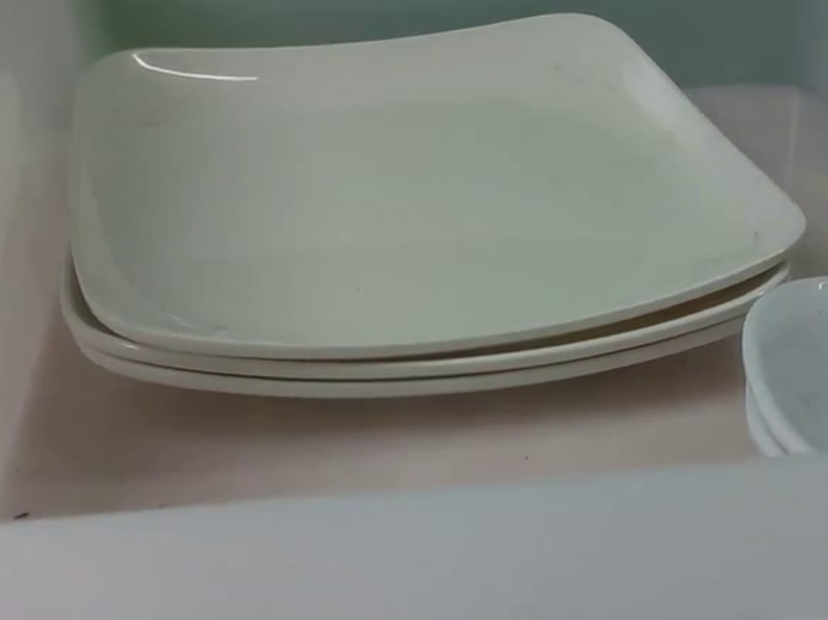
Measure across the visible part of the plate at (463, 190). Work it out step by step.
Actual size ~ 23.9 cm
Opposite edges: (72, 220), (750, 163)
Size in pixels = sqrt((750 - 72)**2 + (220 - 163)**2) = 680 px
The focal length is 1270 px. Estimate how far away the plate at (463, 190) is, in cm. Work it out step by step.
Distance from the camera = focal length * actual size / size in pixels = 1270 * 23.9 / 680 = 44.6 cm
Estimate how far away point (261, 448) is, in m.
0.385
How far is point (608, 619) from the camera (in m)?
0.142
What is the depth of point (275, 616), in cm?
14.3
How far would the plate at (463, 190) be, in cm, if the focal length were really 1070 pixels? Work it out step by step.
Distance from the camera = focal length * actual size / size in pixels = 1070 * 23.9 / 680 = 37.6 cm
